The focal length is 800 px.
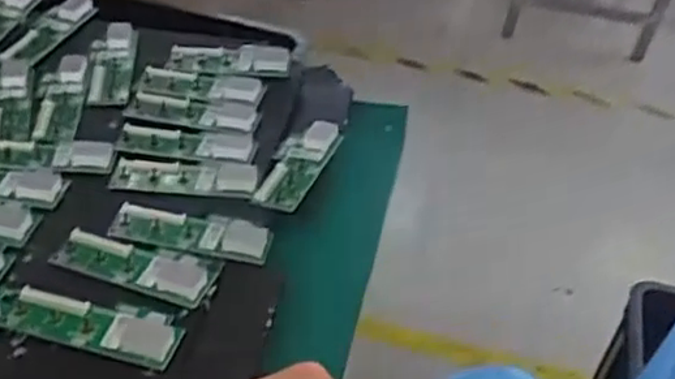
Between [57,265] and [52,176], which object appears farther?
[52,176]

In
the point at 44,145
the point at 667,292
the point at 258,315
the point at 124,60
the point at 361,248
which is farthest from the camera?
the point at 667,292

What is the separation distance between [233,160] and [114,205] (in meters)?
0.088

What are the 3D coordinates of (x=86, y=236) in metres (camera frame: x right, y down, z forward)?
(-0.157, 0.029, 0.492)

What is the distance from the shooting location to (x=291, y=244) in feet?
1.664

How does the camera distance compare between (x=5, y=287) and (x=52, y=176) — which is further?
(x=52, y=176)

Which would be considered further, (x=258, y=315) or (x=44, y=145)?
(x=44, y=145)

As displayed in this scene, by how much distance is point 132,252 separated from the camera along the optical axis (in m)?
0.486

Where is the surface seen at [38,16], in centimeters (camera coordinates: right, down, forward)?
(-25.8, -14.9, 69.4)

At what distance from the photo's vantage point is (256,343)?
1.455 feet

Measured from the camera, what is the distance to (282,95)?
0.622 m

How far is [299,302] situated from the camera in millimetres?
472

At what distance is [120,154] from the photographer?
0.558 metres

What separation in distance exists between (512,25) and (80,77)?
184.0cm

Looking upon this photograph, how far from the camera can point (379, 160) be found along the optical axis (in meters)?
0.598

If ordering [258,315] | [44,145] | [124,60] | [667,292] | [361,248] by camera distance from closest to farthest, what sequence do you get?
[258,315] < [361,248] < [44,145] < [124,60] < [667,292]

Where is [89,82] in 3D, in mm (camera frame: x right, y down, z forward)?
(-194, -83, 626)

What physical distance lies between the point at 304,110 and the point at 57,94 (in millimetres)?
189

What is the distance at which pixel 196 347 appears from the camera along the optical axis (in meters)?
0.435

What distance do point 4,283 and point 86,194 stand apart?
89 millimetres

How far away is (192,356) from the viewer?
42.8 centimetres

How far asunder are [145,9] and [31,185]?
665 mm

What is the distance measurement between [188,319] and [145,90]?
244 mm
